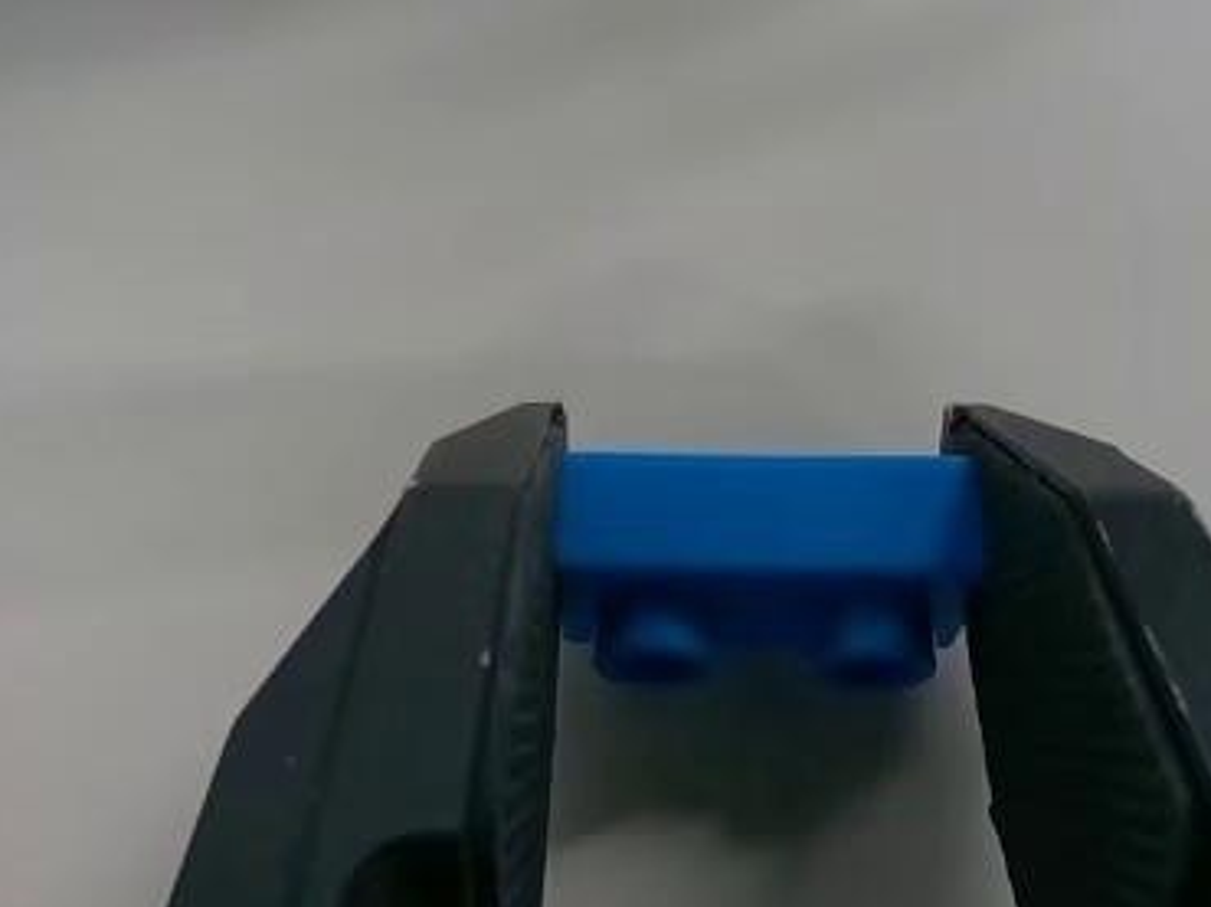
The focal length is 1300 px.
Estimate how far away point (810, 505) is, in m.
0.097
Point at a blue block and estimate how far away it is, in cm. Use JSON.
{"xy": [767, 541], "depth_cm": 9.6}
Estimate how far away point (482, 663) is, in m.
0.069
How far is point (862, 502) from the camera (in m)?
0.097
